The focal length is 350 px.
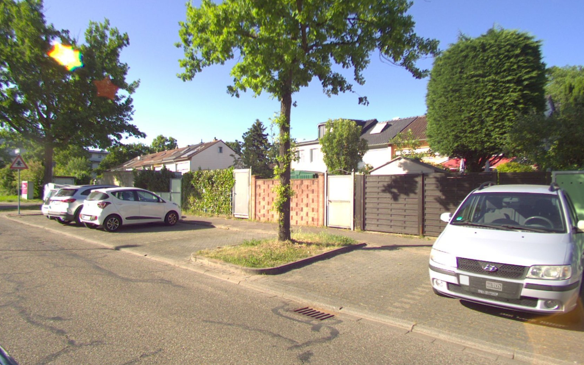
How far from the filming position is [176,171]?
51.5m

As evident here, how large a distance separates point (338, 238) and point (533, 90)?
10.5 metres

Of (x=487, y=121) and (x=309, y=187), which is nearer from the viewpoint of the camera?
(x=309, y=187)

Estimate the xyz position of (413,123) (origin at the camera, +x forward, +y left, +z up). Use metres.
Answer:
(34.49, -11.73, 5.57)

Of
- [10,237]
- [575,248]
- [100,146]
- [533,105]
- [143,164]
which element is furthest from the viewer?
[143,164]

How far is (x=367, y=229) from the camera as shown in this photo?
11580 millimetres

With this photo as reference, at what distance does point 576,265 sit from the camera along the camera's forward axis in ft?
13.9

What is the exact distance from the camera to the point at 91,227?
11326 millimetres

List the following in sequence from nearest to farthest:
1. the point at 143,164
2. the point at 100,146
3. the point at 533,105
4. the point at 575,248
the point at 575,248, the point at 533,105, the point at 100,146, the point at 143,164

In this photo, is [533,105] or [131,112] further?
[131,112]

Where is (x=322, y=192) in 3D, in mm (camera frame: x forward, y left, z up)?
(12697, -1072, -361)

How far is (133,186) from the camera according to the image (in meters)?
21.1

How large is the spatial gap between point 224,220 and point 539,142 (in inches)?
470

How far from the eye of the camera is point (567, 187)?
28.0 feet

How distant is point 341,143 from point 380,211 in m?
5.69

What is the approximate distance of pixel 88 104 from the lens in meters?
20.2

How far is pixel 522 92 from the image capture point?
581 inches

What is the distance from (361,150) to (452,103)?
14.9 ft

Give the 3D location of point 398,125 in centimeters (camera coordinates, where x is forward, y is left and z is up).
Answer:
(3573, -1068, 558)

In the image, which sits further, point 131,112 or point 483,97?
point 131,112

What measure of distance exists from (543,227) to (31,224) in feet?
63.9

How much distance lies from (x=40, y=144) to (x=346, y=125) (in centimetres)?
1867

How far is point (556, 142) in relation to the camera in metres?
10.3
